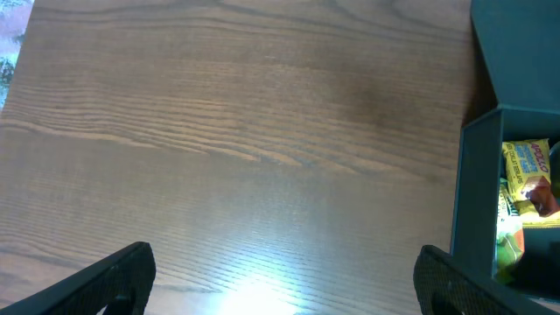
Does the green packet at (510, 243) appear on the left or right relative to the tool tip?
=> right
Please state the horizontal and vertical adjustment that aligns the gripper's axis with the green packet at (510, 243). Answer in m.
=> right 0.248, then down 0.145
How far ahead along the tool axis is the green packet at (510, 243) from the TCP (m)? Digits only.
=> 0.163
